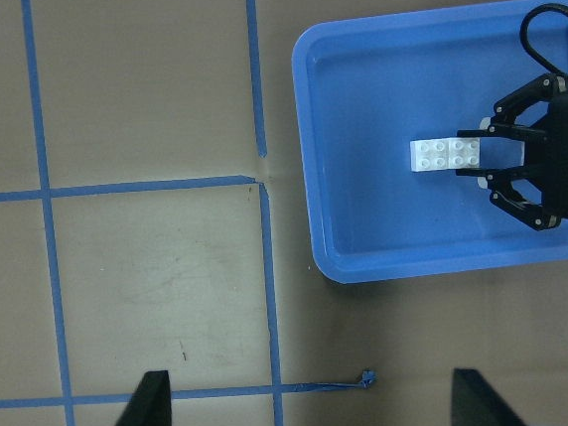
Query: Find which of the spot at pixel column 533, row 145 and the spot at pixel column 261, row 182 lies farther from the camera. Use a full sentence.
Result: Between the spot at pixel column 533, row 145 and the spot at pixel column 261, row 182, the one lying at greater depth is the spot at pixel column 261, row 182.
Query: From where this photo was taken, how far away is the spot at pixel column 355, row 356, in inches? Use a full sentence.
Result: The estimated depth of the spot at pixel column 355, row 356 from the camera is 20.5 inches.
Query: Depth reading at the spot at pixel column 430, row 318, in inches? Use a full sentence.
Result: The distance between the camera and the spot at pixel column 430, row 318 comes out to 20.4 inches.
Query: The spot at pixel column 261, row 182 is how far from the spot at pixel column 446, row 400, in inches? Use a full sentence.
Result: distance from the spot at pixel column 446, row 400 to the spot at pixel column 261, row 182 is roughly 12.7 inches
